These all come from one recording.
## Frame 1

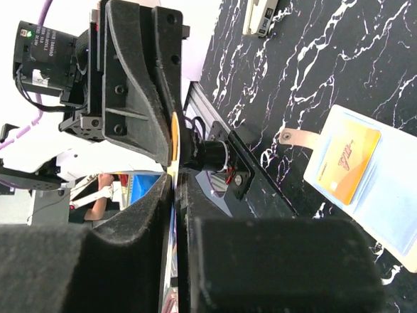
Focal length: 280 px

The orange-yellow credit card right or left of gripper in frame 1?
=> Right
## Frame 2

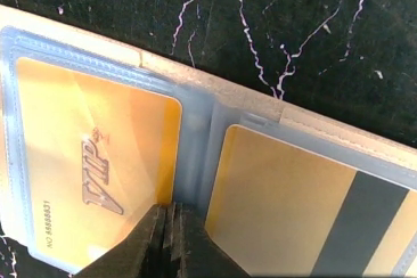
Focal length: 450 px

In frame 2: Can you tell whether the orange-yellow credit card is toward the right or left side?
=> Left
